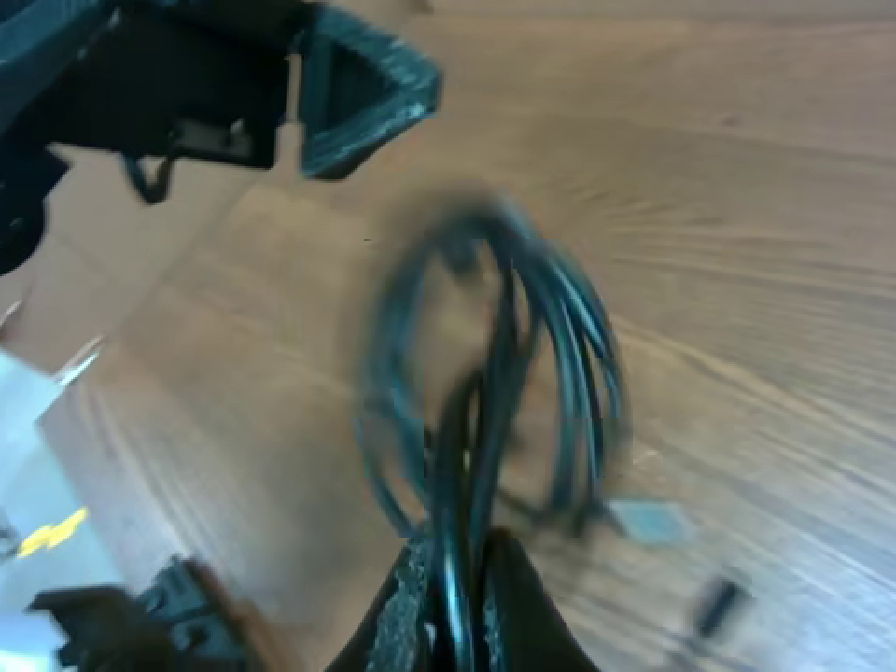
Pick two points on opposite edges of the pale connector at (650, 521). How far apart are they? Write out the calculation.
Real span ≈ 4.8 cm
Endpoints: (613, 521), (689, 521)
Span in pixels = 689 - 613 = 76 px
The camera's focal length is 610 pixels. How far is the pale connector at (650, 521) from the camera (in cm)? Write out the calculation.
Distance from the camera = focal length × real span / span in pixels = 610 × 4.8 / 76 = 38.5 cm
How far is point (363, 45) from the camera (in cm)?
21.1
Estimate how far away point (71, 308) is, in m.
0.793
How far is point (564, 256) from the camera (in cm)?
54.9
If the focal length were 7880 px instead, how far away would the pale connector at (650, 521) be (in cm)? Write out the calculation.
Distance from the camera = focal length × real span / span in pixels = 7880 × 4.8 / 76 = 497.7 cm
